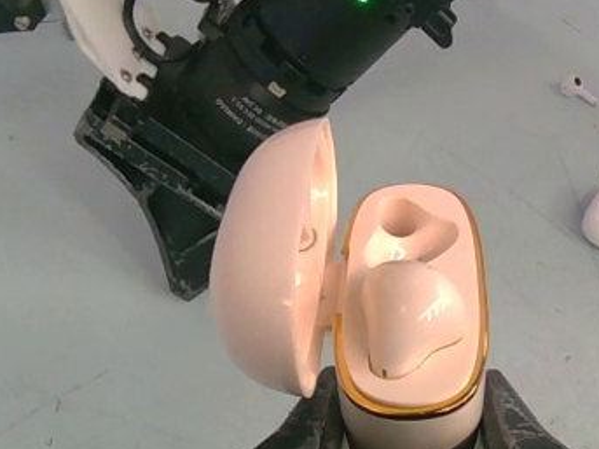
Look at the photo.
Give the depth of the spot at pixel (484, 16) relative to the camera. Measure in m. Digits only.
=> 0.622
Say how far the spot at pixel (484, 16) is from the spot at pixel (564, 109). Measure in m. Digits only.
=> 0.120
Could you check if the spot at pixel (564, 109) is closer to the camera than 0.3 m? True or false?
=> false
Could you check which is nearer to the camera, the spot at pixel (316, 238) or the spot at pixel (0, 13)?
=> spot at pixel (316, 238)
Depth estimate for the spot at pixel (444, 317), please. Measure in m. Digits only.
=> 0.105
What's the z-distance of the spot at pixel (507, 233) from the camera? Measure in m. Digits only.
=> 0.466
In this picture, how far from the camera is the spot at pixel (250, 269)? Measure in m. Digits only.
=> 0.101
